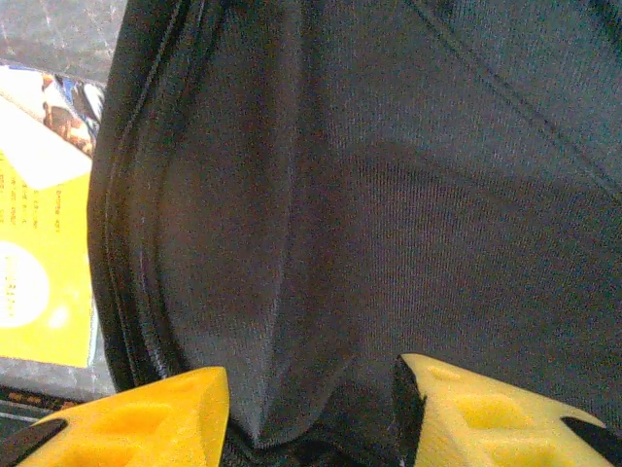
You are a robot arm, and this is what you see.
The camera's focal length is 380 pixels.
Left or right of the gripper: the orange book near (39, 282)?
The answer is left.
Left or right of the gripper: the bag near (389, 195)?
The answer is right.
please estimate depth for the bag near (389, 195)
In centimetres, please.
Its depth is about 18.3 cm.
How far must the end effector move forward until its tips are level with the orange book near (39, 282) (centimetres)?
10.4 cm more.
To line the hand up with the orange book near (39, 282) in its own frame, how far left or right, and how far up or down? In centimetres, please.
Move 14.9 cm left and 4.2 cm down.
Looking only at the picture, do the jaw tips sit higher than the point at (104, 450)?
Yes.
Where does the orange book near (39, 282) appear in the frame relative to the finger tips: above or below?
In the frame, the orange book near (39, 282) is above the finger tips.
